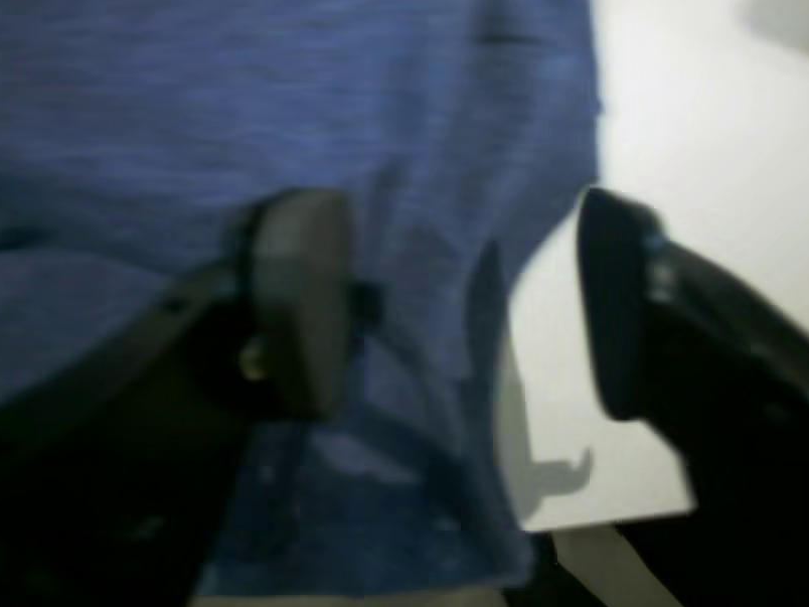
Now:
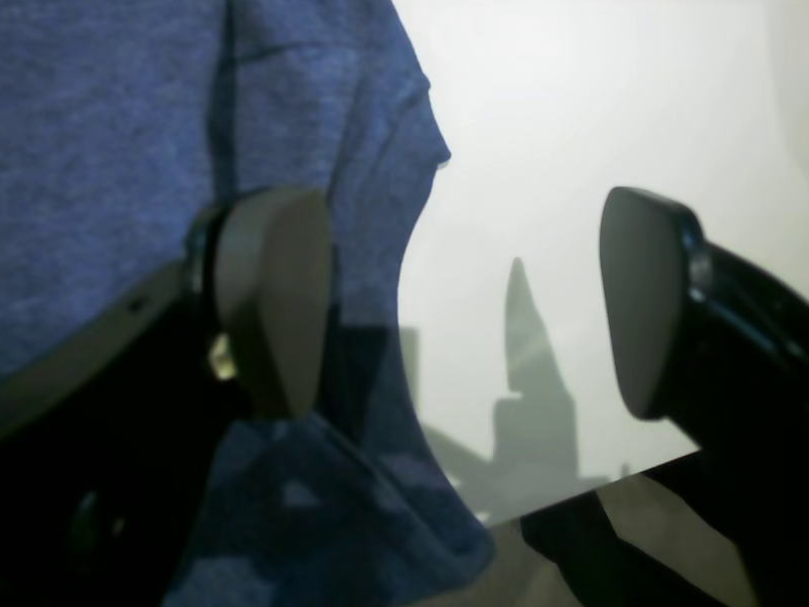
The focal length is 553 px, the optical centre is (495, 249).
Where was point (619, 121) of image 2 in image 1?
[757, 184]
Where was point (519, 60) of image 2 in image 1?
[691, 105]
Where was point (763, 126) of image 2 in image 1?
out of view
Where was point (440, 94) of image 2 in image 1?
[617, 116]
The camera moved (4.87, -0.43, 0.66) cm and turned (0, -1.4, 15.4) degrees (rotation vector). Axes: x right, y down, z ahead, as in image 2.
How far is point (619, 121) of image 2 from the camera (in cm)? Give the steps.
Match in image 1: (757, 184)
Lens distortion: small
With the camera's turn undone = (757, 184) rotated by (0, 1.4, -15.4) degrees = (746, 113)
Shift in x = 746 - 619 = 127 px
Pixels from centre = 746 - 495 = 251 px
Depth = (focal length * move right - pixels from centre * move ahead) / shift = (553 * 4.87 - 251 * 0.66) / 127 = (2693.11 - 165.66) / 127 = 2527.45 / 127 = 19.9 cm
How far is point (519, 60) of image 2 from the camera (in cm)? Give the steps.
Match in image 1: (691, 105)
Lens distortion: small
With the camera's turn undone = (691, 105) rotated by (0, 1.4, -15.4) degrees = (660, 55)
Shift in x = 660 - 519 = 141 px
Pixels from centre = 660 - 495 = 165 px
Depth = (focal length * move right - pixels from centre * move ahead) / shift = (553 * 4.87 - 165 * 0.66) / 141 = (2693.11 - 108.9) / 141 = 2584.21 / 141 = 18.3 cm
